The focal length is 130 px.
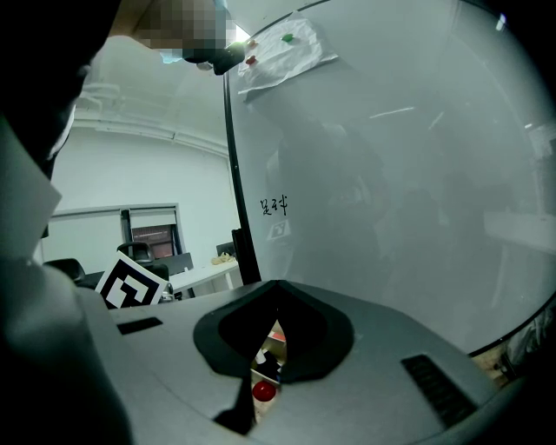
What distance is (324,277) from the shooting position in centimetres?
16.5

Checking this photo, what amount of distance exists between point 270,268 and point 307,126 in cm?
22.1

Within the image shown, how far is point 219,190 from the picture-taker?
238.3 centimetres

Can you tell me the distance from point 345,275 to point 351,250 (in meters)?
0.034

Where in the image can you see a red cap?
[262,390]

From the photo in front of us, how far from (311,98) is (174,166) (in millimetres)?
2506

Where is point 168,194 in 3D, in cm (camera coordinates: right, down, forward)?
(-169.0, -38.7, 168.0)

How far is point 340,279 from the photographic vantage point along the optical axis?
0.154m

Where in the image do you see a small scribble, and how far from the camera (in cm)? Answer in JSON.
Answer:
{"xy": [273, 207], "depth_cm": 19.6}

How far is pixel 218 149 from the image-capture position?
2.243 metres

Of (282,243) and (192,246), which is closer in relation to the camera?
(282,243)

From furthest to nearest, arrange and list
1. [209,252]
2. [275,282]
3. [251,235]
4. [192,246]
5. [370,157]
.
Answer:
[209,252] → [192,246] → [251,235] → [370,157] → [275,282]

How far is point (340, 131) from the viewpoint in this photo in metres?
0.137

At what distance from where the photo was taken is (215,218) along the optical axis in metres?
2.223

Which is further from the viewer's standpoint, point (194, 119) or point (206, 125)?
point (206, 125)

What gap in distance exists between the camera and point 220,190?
7.871 ft

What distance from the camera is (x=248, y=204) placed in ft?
0.726

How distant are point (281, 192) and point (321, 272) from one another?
125 millimetres

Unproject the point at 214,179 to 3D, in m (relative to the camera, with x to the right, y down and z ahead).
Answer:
(-1.231, -0.766, 2.334)
